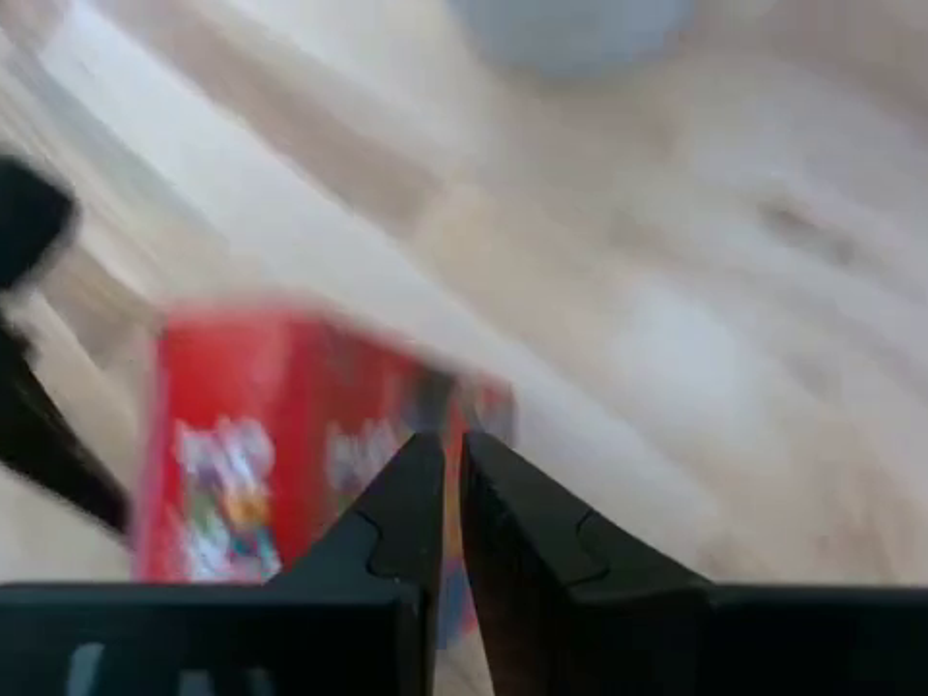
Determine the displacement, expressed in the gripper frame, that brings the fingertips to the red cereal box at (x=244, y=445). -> Approximately 33 mm to the left, 8 mm up and 11 mm back.
